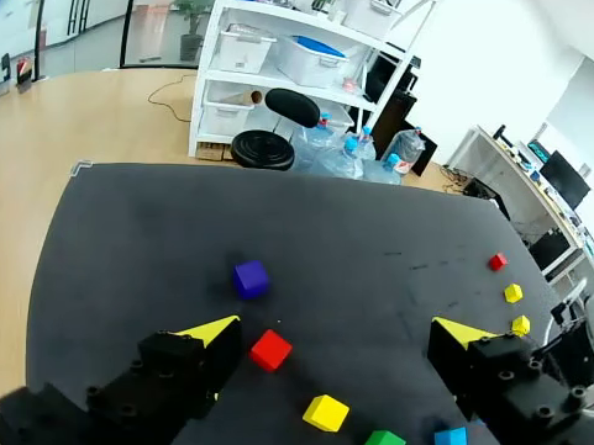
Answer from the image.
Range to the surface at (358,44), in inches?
approximately 62 inches

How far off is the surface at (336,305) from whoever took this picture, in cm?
approximately 31 centimeters

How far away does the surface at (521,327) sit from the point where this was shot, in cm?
approximately 34 centimeters

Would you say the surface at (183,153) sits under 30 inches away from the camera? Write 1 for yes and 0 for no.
0

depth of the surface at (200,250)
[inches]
approximately 12 inches

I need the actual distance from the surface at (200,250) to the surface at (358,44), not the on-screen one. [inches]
approximately 76 inches

